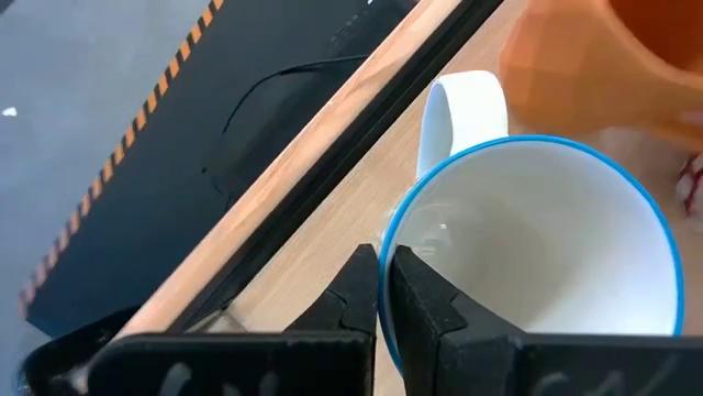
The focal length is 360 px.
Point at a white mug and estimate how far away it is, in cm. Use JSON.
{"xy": [525, 216], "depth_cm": 12.0}
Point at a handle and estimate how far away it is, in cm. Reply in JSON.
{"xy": [465, 117], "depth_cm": 11.1}
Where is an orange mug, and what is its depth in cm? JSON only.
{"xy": [601, 56], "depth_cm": 12.1}
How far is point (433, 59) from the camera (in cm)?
21.4
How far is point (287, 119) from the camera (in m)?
0.61
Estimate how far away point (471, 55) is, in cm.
20.3
